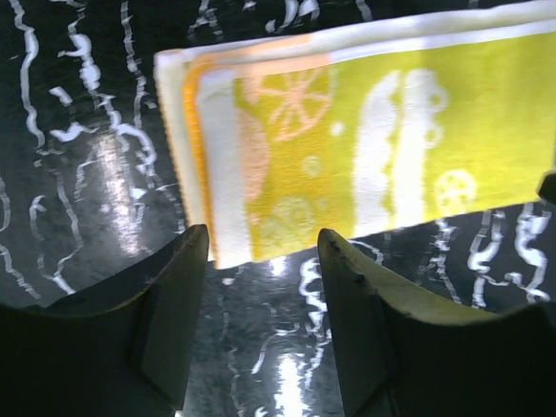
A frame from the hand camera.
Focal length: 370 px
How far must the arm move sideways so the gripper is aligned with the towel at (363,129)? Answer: For the towel: 2.3 inches to the right.
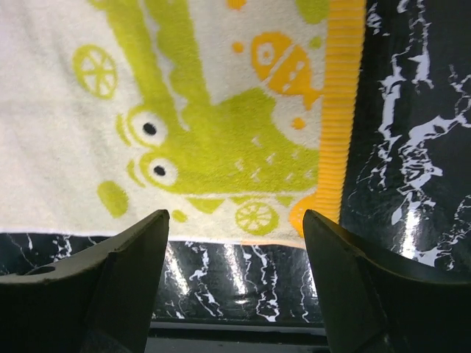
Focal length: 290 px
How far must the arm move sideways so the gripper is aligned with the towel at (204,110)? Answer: For the towel: 0.8 inches to the left.
